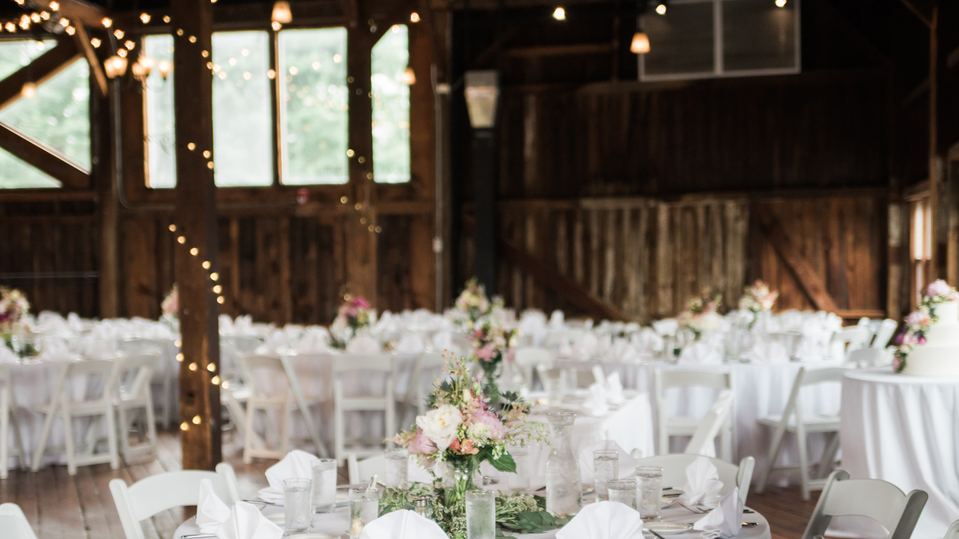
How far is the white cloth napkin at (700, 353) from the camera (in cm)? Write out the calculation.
Opposite edges: (680, 356), (722, 356)
Actual size: about 31.5 cm
Apparent size = 722 - 680 = 42 px
Focal length: about 950 px
Distance from the camera = focal length * actual size / apparent size = 950 * 31.5 / 42 = 712.5 cm
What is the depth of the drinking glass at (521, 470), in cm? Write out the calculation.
Opposite edges: (519, 445), (519, 490)
Actual size: about 14.9 cm
Apparent size = 490 - 445 = 45 px
Distance from the camera = focal length * actual size / apparent size = 950 * 14.9 / 45 = 314.6 cm
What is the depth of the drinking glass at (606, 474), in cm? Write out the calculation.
Opposite edges: (605, 449), (607, 499)
Actual size: about 15.4 cm
Apparent size = sqrt((607 - 605)^2 + (499 - 449)^2) = 50 px
Distance from the camera = focal length * actual size / apparent size = 950 * 15.4 / 50 = 292.6 cm
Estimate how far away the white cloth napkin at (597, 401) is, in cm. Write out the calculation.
Opposite edges: (596, 382), (596, 416)
Actual size: about 18.0 cm
Apparent size = 416 - 382 = 34 px
Distance from the camera = focal length * actual size / apparent size = 950 * 18.0 / 34 = 502.9 cm
